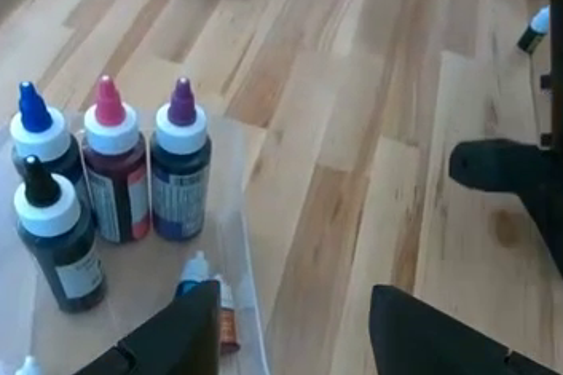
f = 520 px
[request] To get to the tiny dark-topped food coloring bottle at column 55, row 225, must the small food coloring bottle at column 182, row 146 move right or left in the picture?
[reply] left
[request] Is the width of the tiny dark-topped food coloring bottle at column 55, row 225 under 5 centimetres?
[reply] Yep.
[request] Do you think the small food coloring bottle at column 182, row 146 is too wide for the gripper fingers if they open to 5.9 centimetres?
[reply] Nope.
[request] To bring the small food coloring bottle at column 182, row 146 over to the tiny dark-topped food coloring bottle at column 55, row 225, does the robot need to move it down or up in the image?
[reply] down
